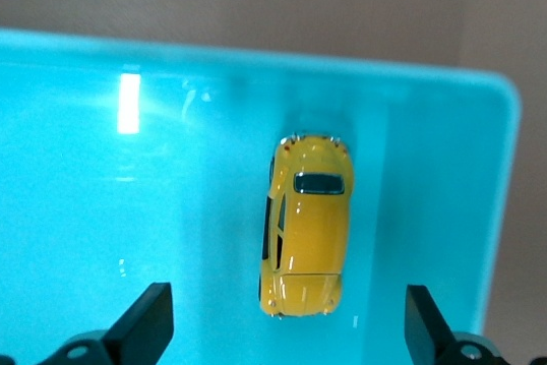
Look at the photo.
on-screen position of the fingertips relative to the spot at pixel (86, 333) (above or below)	above
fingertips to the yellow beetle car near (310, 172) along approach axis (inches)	0.7
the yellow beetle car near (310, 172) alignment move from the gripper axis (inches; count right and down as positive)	[0.3, -1.9]
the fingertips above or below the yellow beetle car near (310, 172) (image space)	below
